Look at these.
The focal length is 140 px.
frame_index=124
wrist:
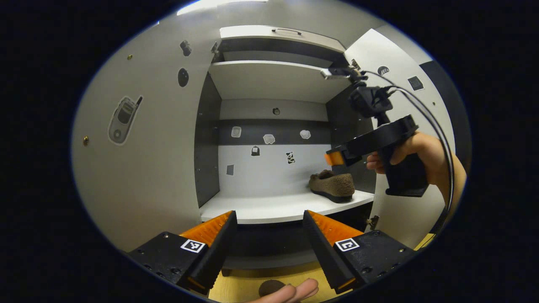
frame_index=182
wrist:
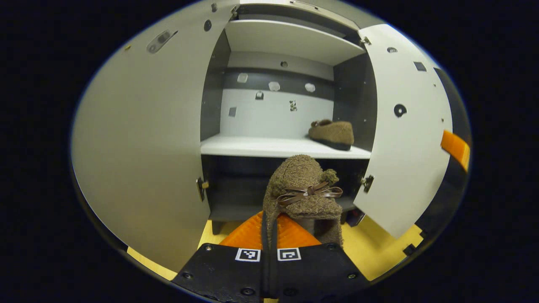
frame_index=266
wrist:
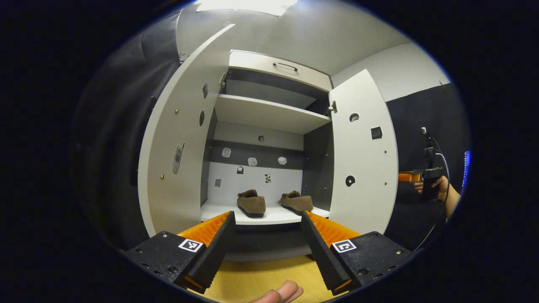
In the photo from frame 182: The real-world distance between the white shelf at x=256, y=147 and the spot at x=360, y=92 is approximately 42.0cm.
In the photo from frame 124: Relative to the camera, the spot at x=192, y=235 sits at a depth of 7.9cm.
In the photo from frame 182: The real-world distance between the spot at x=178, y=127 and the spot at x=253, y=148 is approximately 15.8cm.
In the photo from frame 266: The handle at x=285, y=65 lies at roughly 50.5cm from the camera.
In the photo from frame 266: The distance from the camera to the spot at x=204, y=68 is 18.6cm.
